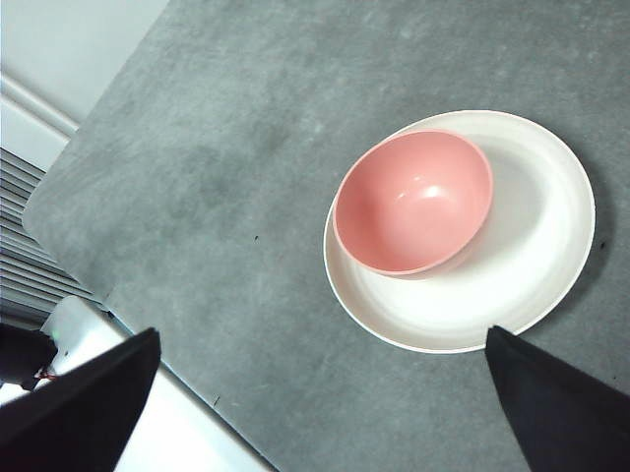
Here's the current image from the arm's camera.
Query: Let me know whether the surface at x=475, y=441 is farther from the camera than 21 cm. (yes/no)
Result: Yes
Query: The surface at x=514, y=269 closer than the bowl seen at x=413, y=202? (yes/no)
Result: Yes
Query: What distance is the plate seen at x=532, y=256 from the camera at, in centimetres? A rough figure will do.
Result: That's 32 cm.
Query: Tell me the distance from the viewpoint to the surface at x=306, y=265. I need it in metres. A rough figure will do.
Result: I'd estimate 0.41 m.
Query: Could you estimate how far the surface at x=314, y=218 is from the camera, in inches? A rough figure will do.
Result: Estimated at 17 in.
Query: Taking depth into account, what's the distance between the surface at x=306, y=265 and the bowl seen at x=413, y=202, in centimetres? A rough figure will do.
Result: I'd say 11 cm.
